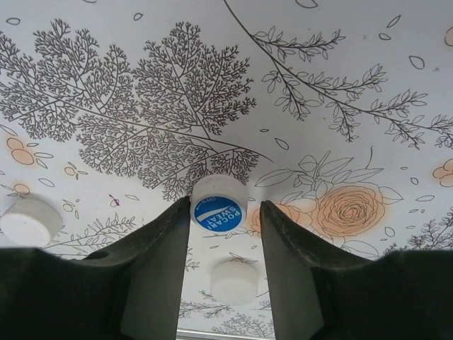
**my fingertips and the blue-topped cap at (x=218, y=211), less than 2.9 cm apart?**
yes

